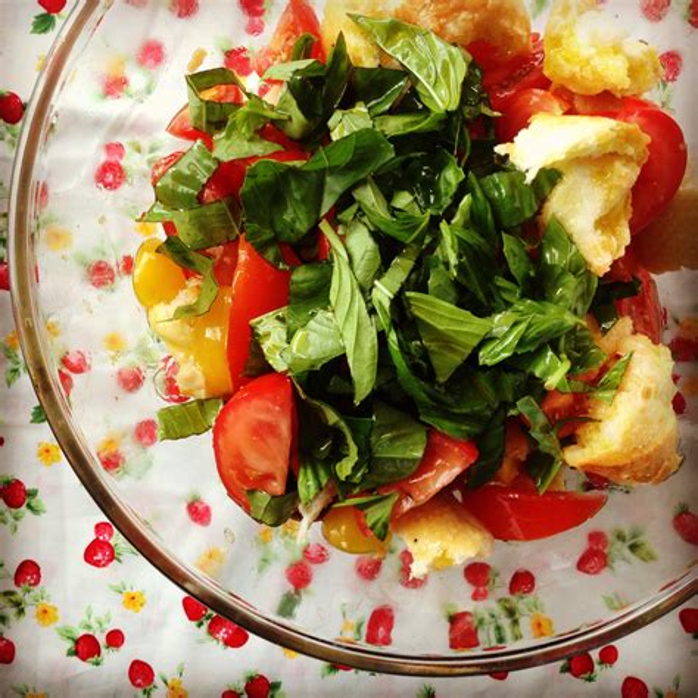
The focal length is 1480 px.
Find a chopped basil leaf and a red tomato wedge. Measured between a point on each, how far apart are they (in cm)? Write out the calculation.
Chopped basil leaf: pixel (187, 418), depth ≈ 52.6 cm
Red tomato wedge: pixel (252, 304), depth ≈ 50.2 cm
Gap in the image plane ≈ 4.7 cm
Depth gap = 52.6 - 50.2 = 2.4 cm
Distance = √(gap in the image plane² + depth gap²) = √(4.7² + 2.4²) = 5.3 cm
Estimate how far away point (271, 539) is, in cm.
57.1
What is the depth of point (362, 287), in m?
0.489
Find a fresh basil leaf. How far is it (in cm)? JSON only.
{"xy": [352, 320], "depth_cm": 48.4}
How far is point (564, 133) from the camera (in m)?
0.479
